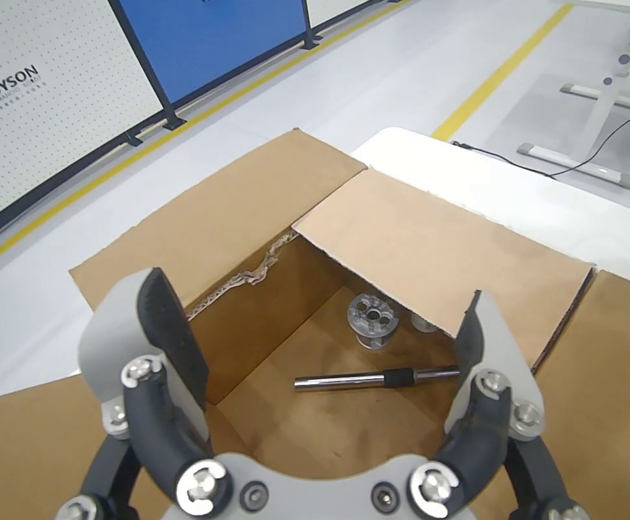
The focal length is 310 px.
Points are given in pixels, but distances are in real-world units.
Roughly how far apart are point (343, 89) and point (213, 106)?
3.234ft

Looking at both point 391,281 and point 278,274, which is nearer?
point 391,281

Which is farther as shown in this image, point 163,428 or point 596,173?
point 596,173

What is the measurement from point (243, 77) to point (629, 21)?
3.34 meters

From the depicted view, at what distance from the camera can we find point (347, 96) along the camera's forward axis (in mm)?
2163

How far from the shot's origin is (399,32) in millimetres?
2757

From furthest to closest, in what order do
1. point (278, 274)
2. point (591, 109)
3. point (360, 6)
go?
1. point (360, 6)
2. point (591, 109)
3. point (278, 274)

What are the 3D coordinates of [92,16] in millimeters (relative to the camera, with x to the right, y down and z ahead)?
(-1245, -1359, 1713)

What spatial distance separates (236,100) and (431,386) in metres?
2.57

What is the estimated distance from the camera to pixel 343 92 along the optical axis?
7.281 feet

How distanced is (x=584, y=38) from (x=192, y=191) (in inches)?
129.52

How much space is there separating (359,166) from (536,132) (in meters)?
1.72

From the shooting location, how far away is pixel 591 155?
138.3 centimetres

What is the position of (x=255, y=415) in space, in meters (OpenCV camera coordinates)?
(-0.069, 0.181, 0.352)

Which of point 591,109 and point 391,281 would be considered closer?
point 391,281

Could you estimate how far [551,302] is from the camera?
22.6 centimetres

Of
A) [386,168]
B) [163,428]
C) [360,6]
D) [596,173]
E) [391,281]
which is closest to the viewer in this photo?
[163,428]

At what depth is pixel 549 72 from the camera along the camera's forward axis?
6.393ft

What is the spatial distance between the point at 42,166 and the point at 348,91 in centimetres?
198.9

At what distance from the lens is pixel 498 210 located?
1.624 feet

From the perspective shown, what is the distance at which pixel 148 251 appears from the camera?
1.009ft

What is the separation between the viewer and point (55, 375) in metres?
1.14

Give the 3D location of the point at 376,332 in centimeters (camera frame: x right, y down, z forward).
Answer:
(6.7, 8.0, 33.6)
